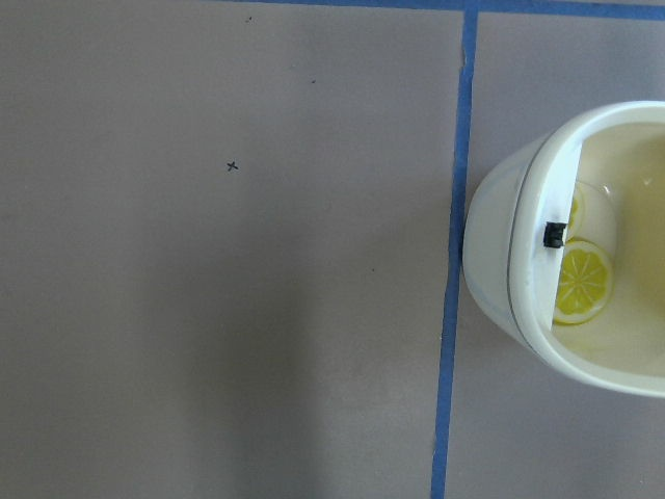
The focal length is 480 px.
Prompt: Depth to pixel (582, 70), please.
(A) 22.0 cm
(B) 14.0 cm
(C) 34.7 cm
Response: C

Prompt: How far apart are the cream bowl located at (582, 271) and pixel (36, 230) in real space, point to point?
(A) 71.0 cm
(B) 40.2 cm
Response: B

Prompt: What's the distance from my viewpoint to the cream bowl located at (582, 271)?
(A) 34.6 cm
(B) 19.1 cm
Response: A

Prompt: how far away is pixel (162, 211) from pixel (327, 71)
(A) 115.6 cm
(B) 59.7 cm
(C) 30.9 cm
(D) 15.9 cm
Response: D

Prompt: Can you tell if pixel (215, 390) is more than 18 cm away from the camera?
(A) Yes
(B) No
Response: A

Prompt: Find the depth of pixel (162, 211).
(A) 17.8 cm
(B) 142.5 cm
(C) 71.3 cm
(D) 35.6 cm
Response: D

